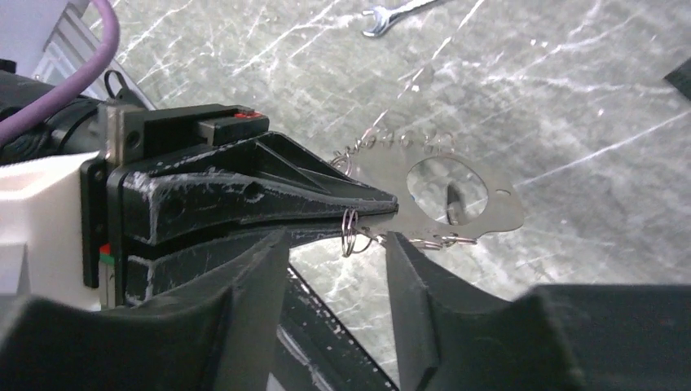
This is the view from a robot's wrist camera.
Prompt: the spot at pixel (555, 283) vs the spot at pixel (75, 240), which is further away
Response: The spot at pixel (555, 283)

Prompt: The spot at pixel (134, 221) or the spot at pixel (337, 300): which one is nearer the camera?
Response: The spot at pixel (134, 221)

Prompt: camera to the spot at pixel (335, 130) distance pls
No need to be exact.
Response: 420 millimetres

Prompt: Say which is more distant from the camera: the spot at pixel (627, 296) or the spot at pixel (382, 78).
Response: The spot at pixel (382, 78)

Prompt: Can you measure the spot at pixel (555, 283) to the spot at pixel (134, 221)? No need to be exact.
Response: 363 millimetres

